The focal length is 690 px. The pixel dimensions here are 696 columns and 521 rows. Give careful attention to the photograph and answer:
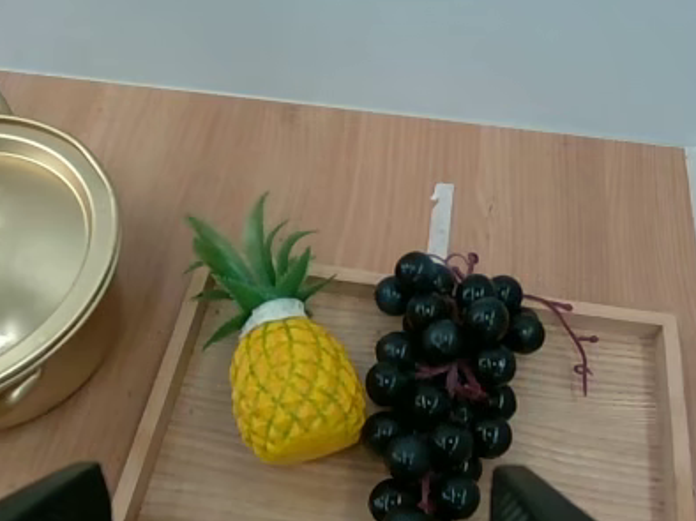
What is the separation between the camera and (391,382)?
30.7 centimetres

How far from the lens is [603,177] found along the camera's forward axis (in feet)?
1.448

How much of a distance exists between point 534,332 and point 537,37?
0.187m

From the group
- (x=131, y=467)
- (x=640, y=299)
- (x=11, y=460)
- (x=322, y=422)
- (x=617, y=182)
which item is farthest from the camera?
(x=617, y=182)

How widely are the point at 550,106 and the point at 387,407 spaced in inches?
9.65

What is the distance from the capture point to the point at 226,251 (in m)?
0.337

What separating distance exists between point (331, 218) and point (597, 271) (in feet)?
0.536

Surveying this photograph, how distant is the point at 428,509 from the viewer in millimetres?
289

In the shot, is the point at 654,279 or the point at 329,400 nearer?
the point at 329,400

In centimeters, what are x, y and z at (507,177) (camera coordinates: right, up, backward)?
(10.4, 5.3, -44.3)

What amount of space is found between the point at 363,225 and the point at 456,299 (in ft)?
0.350

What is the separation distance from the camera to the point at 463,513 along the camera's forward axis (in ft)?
0.941

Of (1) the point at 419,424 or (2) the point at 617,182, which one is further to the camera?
(2) the point at 617,182

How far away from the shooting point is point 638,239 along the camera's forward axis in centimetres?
41.2

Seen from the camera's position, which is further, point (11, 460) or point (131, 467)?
point (11, 460)

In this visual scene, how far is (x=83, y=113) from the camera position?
482 millimetres

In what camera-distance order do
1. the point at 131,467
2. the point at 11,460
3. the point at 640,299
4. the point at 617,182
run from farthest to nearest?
1. the point at 617,182
2. the point at 640,299
3. the point at 11,460
4. the point at 131,467

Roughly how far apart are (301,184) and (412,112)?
3.76 inches

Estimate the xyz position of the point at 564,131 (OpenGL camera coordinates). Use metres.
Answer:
(0.146, 0.087, -0.463)

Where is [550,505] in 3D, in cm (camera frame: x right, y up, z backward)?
(2.8, -3.4, -9.3)

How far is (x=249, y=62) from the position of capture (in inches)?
18.28

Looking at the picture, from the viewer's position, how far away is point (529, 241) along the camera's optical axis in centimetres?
41.4

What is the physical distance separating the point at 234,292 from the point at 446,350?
10.5cm
